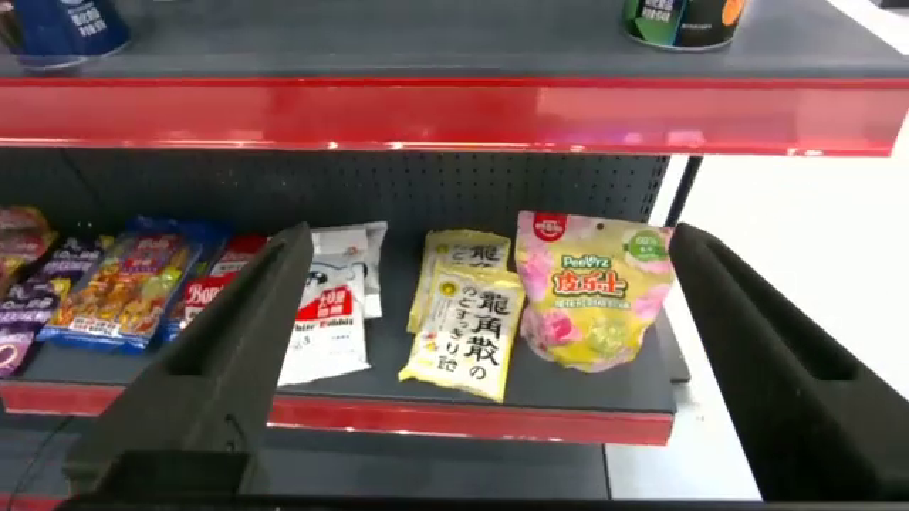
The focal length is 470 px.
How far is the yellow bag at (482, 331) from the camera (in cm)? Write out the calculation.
Real size ≈ 11.8 cm
Opposite edges: (425, 319), (513, 339)
Size in the image = √((513 - 425)² + (339 - 319)²) = 90 px
Depth = focal length · real size / size in the image = 470 · 11.8 / 90 = 61.6 cm
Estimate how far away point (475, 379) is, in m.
0.563
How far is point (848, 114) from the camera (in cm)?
24.6
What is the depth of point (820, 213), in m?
1.470
